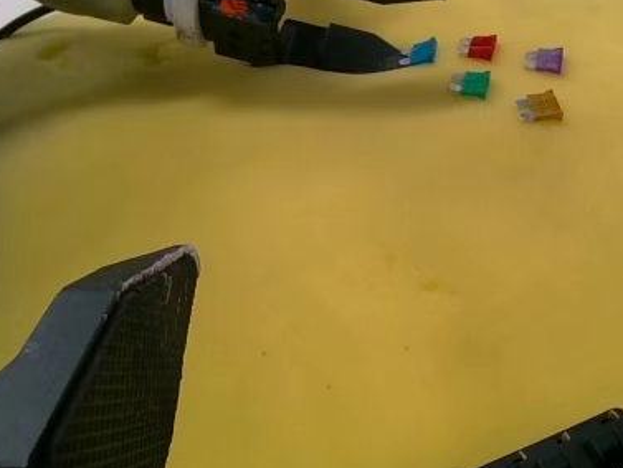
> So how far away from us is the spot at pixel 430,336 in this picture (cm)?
That's 23.0 centimeters.
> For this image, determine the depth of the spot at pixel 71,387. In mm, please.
Roughly 65 millimeters from the viewpoint.
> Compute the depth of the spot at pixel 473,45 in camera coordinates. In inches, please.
13.5 inches or so.
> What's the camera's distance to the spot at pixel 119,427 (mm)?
74 millimeters from the camera.
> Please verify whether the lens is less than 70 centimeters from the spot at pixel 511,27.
Yes
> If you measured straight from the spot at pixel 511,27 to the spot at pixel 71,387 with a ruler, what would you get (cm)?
That's roughly 34.7 centimeters.
